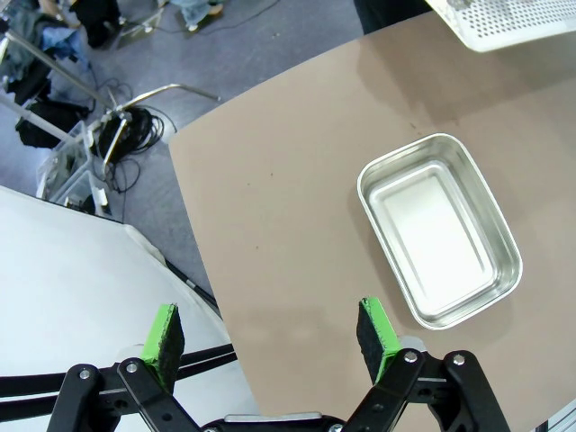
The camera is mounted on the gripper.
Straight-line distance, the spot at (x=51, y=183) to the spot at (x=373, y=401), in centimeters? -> About 222 centimeters, straight-line.
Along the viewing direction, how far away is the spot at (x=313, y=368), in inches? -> It's 14 inches away.
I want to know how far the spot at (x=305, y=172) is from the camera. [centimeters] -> Roughly 40 centimeters from the viewpoint.
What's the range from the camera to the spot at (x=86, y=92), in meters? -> Roughly 1.29 meters.
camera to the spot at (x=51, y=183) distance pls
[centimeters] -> 170 centimeters from the camera.
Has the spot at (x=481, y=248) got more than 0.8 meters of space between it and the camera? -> No
